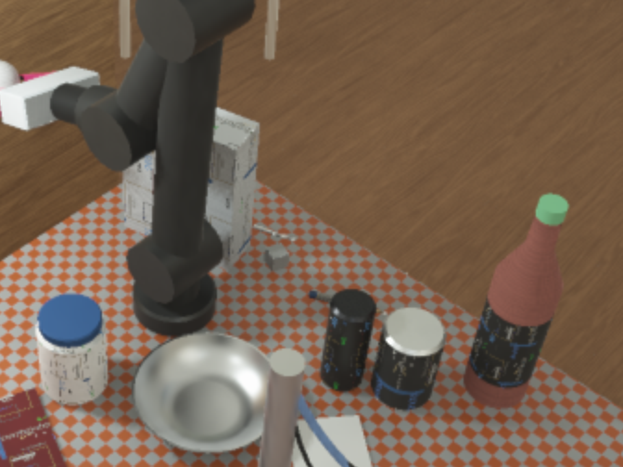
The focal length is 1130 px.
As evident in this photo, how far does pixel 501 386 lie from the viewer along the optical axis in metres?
1.365

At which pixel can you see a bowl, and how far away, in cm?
(203,391), 136.1 cm

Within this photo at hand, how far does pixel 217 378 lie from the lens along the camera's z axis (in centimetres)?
137.7

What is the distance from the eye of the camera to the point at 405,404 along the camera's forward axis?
1.364 meters

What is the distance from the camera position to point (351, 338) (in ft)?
4.312

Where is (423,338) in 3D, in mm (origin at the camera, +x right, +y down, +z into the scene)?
(128, 120, 1316)

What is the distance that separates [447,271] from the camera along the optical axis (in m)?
2.490

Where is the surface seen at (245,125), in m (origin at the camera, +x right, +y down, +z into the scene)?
(-0.082, -0.135, 1.405)

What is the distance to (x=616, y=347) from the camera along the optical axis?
2378 mm

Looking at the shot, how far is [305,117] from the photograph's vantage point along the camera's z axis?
9.297 ft

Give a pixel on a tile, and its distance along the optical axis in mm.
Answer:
(325, 466), 1303 mm

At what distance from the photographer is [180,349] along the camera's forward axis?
1377 millimetres
